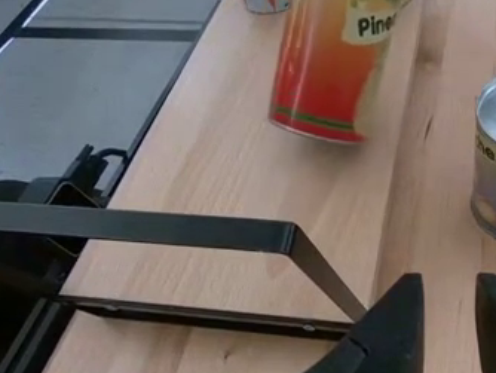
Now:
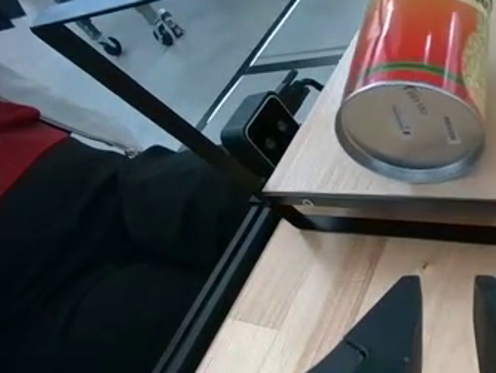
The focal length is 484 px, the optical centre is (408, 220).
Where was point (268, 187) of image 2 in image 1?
[64, 291]
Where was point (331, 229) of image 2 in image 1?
[136, 318]
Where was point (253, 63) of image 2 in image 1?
[25, 24]
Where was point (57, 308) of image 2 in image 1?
out of view
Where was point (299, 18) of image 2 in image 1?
out of view
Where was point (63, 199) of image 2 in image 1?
out of view
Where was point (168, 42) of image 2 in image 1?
out of view
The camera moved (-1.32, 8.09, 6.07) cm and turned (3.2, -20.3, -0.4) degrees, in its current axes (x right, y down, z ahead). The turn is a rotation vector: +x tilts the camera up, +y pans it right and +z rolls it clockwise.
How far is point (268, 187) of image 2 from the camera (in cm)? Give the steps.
Same point in image 1: (64, 291)
Lens distortion: small
With the camera's turn undone = (64, 291) rotated by (-3.2, 20.3, 0.4) degrees = (275, 304)
Shift in y = 304 - 187 = 117 px
Pixels from centre = 304 - 220 = 84 px
Depth = (focal length · move down - pixels from centre · move ahead) / shift = (484 · 8.09 - 84 · 6.07) / 117 = (3915.56 - 509.88) / 117 = 3405.68 / 117 = 29.1 cm
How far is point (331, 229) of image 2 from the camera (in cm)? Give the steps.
Same point in image 1: (136, 318)
Lens distortion: small
With the camera's turn undone = (136, 318) rotated by (-3.2, 20.3, 0.4) degrees = (329, 332)
Shift in y = 332 - 229 = 103 px
Pixels from centre = 332 - 220 = 112 px
Depth = (focal length · move down - pixels from centre · move ahead) / shift = (484 · 8.09 - 112 · 6.07) / 103 = (3915.56 - 679.84) / 103 = 3235.72 / 103 = 31.4 cm
